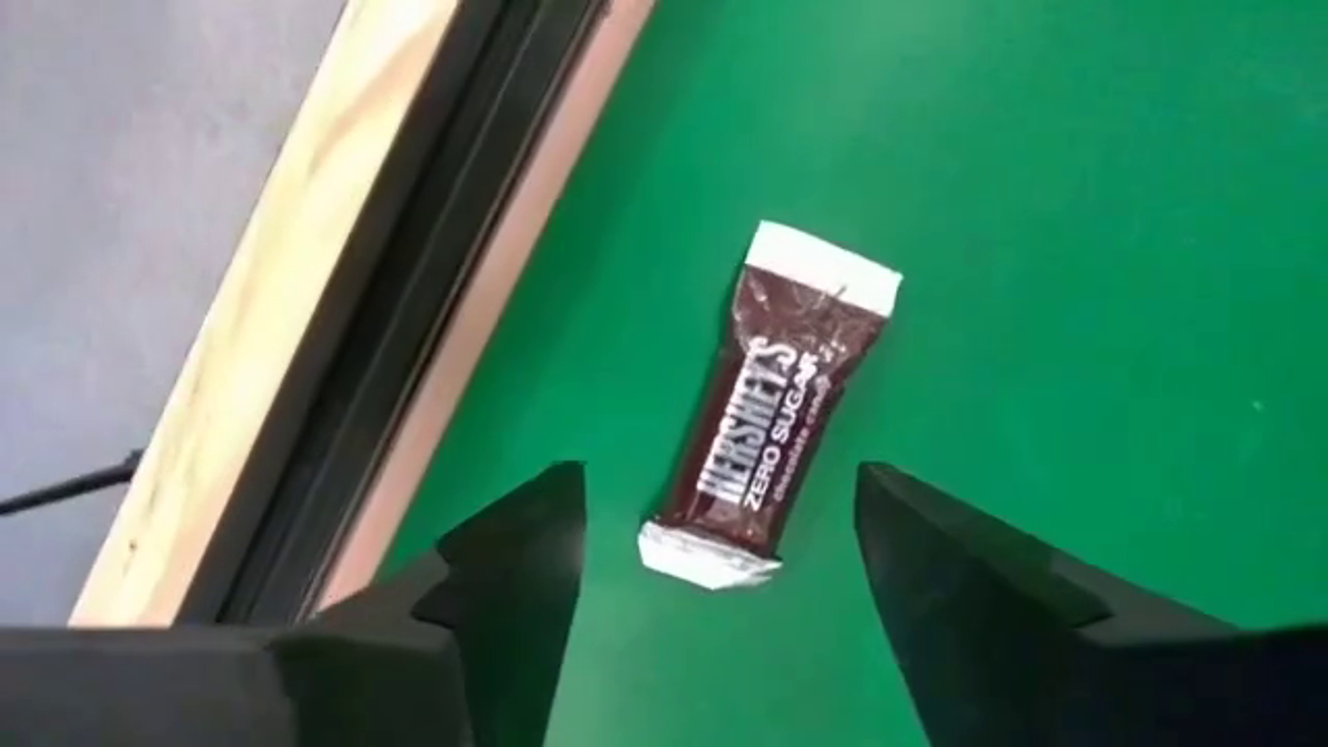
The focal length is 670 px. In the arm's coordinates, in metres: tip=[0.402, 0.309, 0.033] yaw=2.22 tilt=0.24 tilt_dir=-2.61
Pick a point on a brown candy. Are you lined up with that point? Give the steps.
Brown candy: pixel (766, 405)
Where the gripper would land: (714, 457)
Offset right in the image ≈ 0.011 m
Offset up in the image ≈ 0.011 m
Image right, in the arm's axes = (cos(yaw), sin(yaw)) = (cos(2.22), sin(2.22)) = (-0.605, 0.797)
Image up, in the arm's axes = (-sin(yaw), cos(yaw)) = (-0.797, -0.605)
Move = offset right × image right + offset up × image up = 0.011 × (-0.605, 0.797) + 0.011 × (-0.797, -0.605) = (-0.015, 0.002) m
New position = tip + move = (0.402, 0.309) + (-0.015, 0.002) = (0.387, 0.311) m
Distance to move = √((-0.015)² + 0.002²) = 0.015 m
Lined up (within 0.02 m)? 0.015 < 0.02, so yes
